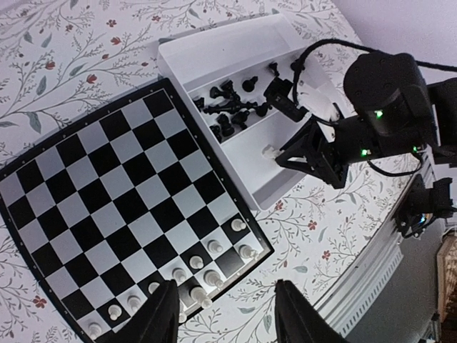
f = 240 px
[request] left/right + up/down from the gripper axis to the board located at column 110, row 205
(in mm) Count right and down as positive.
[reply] -135, 62
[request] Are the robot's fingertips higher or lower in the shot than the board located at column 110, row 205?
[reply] lower
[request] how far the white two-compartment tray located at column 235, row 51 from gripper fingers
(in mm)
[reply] 375
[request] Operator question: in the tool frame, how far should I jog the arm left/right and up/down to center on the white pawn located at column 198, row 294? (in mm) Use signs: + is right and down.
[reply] -34, 162
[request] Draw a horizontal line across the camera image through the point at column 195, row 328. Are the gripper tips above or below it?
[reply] above
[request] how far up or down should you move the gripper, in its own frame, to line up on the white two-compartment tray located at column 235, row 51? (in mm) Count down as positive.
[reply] -101
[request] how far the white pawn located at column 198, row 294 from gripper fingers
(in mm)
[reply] 199
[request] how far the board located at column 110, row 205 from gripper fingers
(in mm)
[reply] 212
